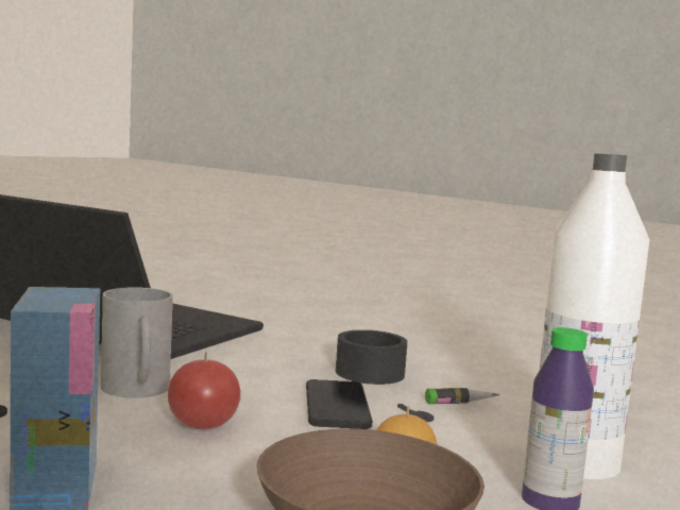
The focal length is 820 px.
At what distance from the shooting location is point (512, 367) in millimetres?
1180

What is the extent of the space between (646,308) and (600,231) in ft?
3.222

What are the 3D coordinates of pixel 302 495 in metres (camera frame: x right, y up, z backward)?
(-0.032, -0.202, -0.691)

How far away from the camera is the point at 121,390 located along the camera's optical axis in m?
0.935

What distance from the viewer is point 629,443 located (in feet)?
2.988

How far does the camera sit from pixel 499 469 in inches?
32.04

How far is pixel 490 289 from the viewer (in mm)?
1766

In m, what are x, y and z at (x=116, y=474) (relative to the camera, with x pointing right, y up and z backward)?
(-0.201, -0.198, -0.735)

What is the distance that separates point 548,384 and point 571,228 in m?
0.160

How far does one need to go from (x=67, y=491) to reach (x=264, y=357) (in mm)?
496

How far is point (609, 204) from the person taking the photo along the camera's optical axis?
0.783 meters

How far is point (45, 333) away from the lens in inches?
24.93

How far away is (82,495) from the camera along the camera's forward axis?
0.661 meters

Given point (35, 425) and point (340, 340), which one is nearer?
point (35, 425)

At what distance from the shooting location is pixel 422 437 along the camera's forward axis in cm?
76.1

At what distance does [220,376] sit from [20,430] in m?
0.237

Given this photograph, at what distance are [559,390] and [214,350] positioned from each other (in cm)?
57.5

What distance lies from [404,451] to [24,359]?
0.331 meters

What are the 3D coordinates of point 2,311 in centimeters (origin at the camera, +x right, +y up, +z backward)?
(-51.1, -8.6, -123.1)
